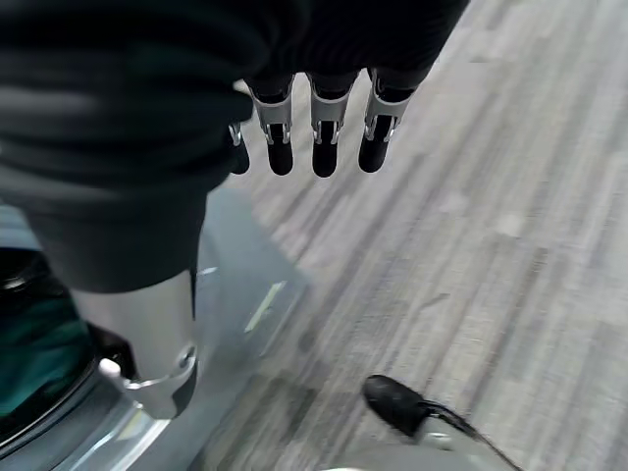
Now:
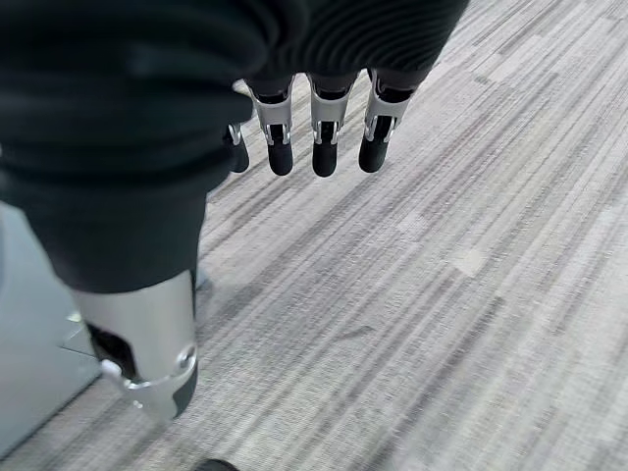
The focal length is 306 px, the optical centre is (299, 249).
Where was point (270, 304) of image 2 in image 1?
[359, 293]
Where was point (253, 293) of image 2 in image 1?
[343, 286]
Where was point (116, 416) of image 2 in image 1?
[279, 386]
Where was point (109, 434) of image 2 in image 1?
[279, 398]
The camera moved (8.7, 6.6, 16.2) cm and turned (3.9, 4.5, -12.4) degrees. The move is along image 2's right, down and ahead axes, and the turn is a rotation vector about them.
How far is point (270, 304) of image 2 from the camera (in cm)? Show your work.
Match in image 1: (359, 293)
Lens distortion: small
With the camera's turn undone = (359, 293) rotated by (-3.9, -4.5, 12.4) degrees = (322, 323)
Shift in x = 322 - 270 = 52 px
Pixels from centre = 322 - 299 = 23 px
Depth = (focal length * move right - pixels from centre * move ahead) / shift = (306 * 8.7 - 23 * 16.2) / 52 = (2662.2 - 372.6) / 52 = 2289.6 / 52 = 44.0 cm
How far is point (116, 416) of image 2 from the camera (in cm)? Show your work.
Match in image 1: (279, 386)
Lens distortion: small
With the camera's turn undone = (279, 386) rotated by (-3.9, -4.5, 12.4) degrees = (221, 403)
Shift in x = 221 - 116 = 105 px
Pixels from centre = 221 - 299 = -78 px
Depth = (focal length * move right - pixels from centre * move ahead) / shift = (306 * 8.7 - (-78) * 16.2) / 105 = (2662.2 - (-1263.6)) / 105 = 3925.8 / 105 = 37.4 cm
